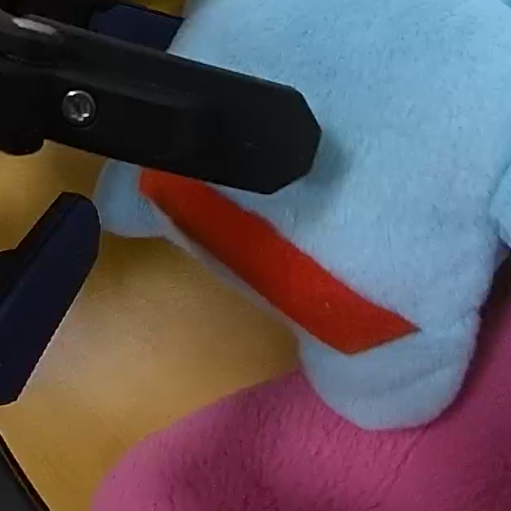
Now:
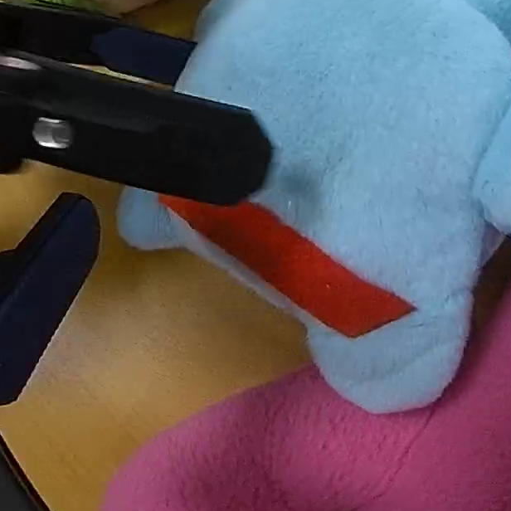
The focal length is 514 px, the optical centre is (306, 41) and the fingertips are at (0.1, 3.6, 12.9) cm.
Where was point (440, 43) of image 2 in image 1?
[467, 40]
